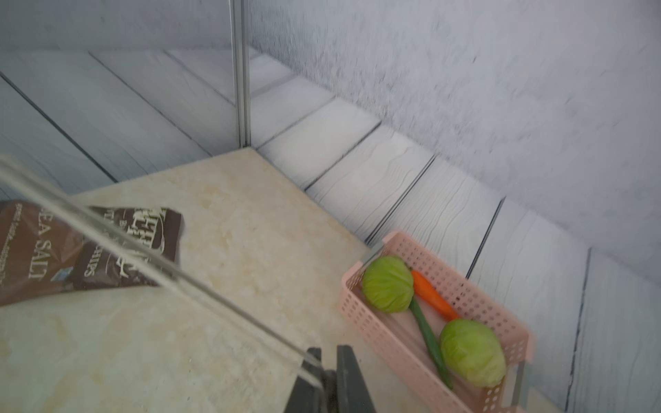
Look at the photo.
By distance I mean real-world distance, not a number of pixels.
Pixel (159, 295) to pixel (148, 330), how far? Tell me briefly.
~5.3 cm
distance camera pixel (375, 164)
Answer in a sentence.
That's 65.7 cm.
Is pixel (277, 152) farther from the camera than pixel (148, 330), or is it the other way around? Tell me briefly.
Looks like pixel (277, 152).
